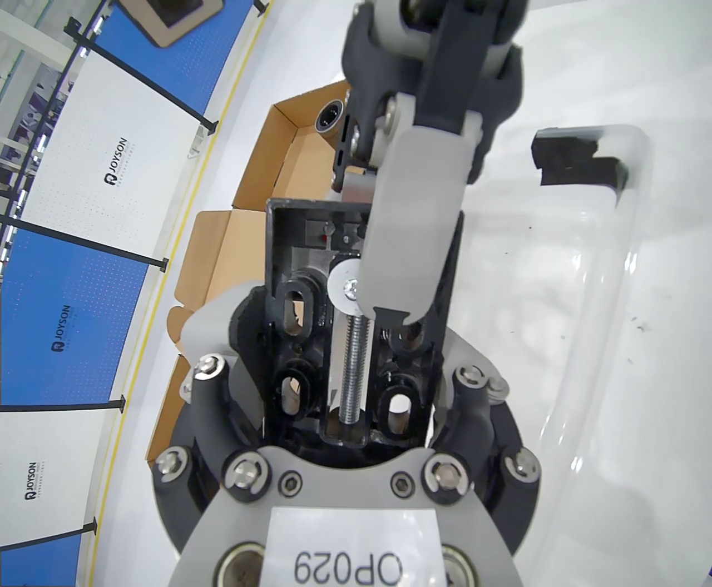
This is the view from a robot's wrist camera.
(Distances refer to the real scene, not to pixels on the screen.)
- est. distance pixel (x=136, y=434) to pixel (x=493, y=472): 294.4 centimeters.
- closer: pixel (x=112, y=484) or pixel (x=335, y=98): Pixel (x=335, y=98).
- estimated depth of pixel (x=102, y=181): 202.0 centimeters.
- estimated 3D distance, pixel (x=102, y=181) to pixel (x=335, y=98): 260.0 centimeters.
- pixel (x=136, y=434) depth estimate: 213.6 centimeters.
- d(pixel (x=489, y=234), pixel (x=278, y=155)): 42.6 centimeters.
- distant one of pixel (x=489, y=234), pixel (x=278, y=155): Pixel (x=278, y=155).
